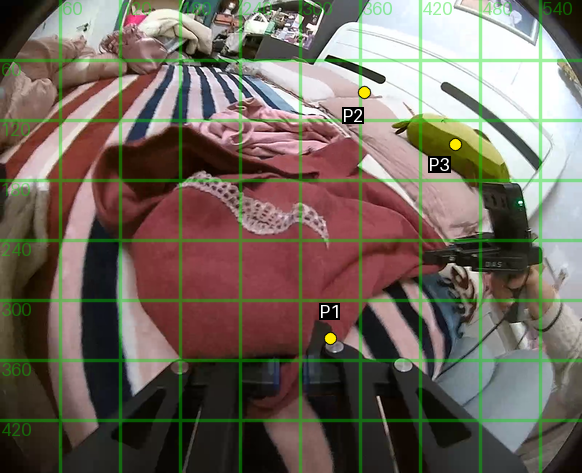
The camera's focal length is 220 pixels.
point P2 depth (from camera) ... 820 millimeters
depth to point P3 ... 441 millimeters
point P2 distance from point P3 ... 589 millimeters
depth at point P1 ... 85 millimeters
